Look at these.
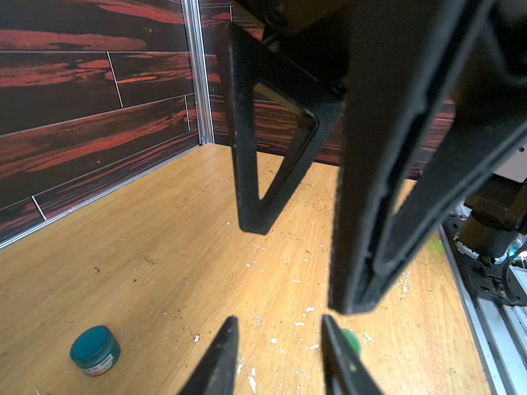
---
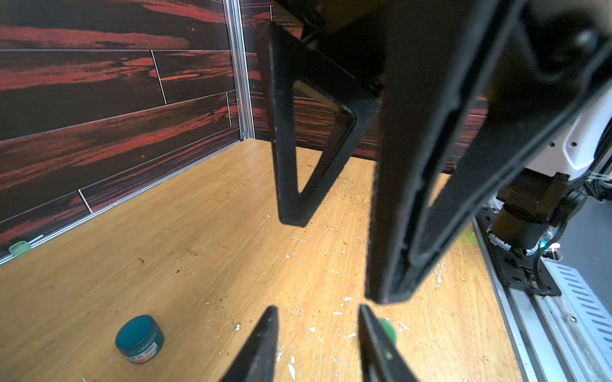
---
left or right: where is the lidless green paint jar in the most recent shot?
left
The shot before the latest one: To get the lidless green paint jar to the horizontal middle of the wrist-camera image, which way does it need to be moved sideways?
right
